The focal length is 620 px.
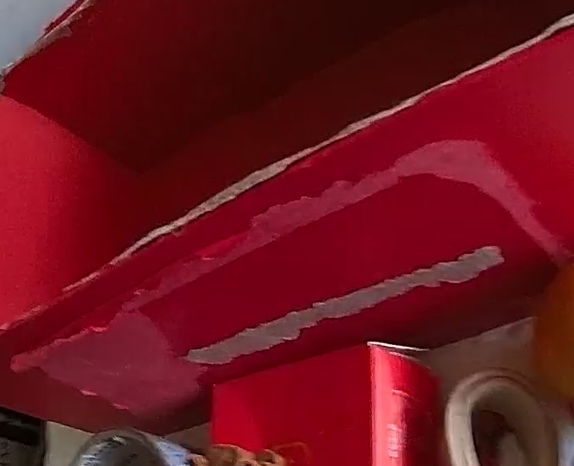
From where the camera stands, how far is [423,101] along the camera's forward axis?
140mm

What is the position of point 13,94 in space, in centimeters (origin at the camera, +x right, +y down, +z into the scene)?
(-16.1, -8.8, 35.0)

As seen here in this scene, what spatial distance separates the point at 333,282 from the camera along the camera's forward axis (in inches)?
7.64

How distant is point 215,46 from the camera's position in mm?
342

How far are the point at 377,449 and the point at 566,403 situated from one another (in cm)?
6.3

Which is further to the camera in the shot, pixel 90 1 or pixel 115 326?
pixel 90 1

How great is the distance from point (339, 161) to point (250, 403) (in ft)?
0.39

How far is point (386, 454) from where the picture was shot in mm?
191

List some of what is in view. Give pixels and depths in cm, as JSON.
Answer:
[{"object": "open red cardboard box", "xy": [350, 194], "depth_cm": 16.3}]

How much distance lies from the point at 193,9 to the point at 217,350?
0.622 feet

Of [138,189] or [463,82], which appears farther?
[138,189]

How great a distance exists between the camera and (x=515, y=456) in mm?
187

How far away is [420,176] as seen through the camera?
0.16 metres

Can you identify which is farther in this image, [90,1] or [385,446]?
[90,1]

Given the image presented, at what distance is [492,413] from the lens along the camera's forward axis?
19.4 cm

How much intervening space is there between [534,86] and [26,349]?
0.614 ft

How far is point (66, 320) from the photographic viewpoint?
0.20 meters

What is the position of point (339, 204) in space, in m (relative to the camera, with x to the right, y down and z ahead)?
(0.014, -0.008, 0.165)
